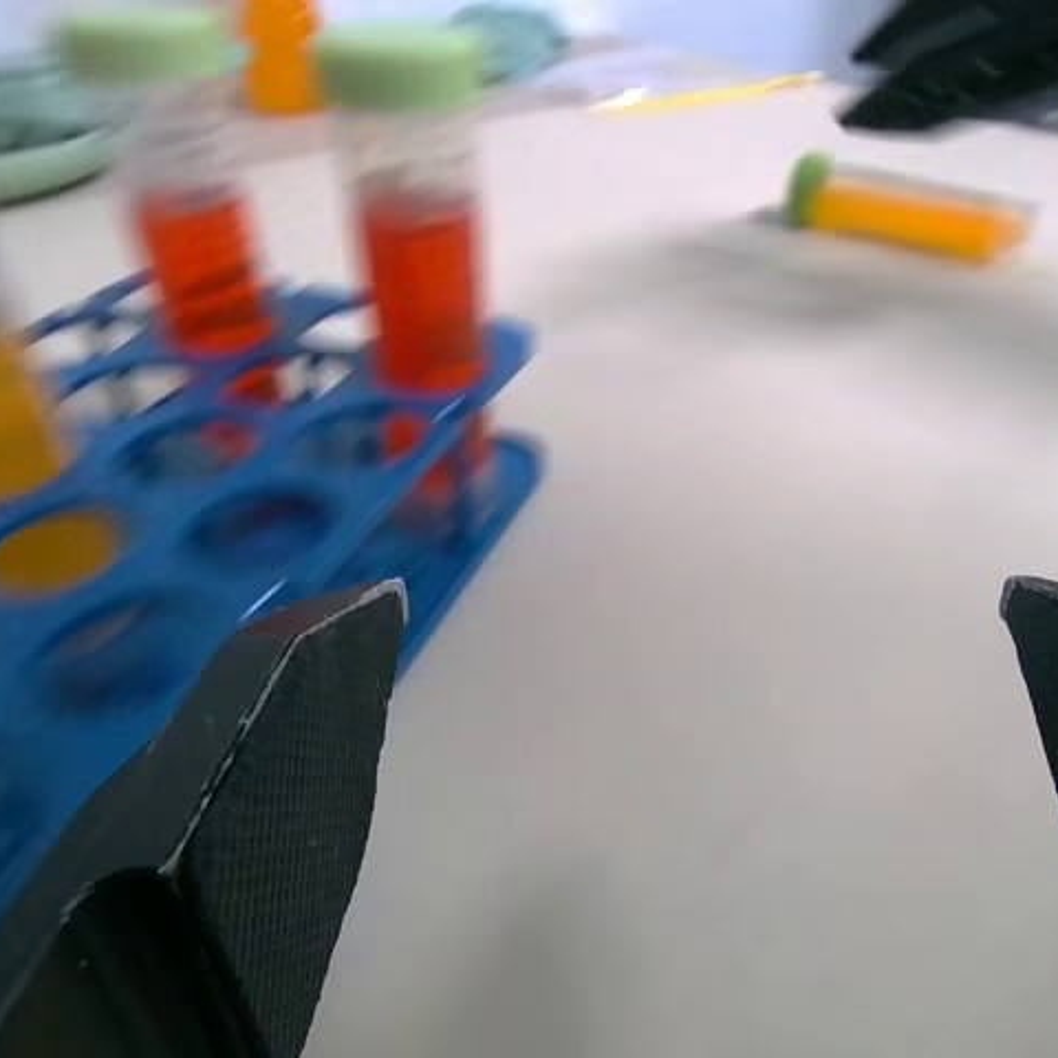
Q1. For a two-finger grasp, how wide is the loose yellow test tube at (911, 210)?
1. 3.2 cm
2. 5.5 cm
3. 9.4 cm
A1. 1

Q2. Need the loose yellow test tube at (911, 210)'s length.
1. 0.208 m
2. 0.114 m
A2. 2

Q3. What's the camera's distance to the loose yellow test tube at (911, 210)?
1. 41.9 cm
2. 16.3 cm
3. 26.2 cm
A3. 1

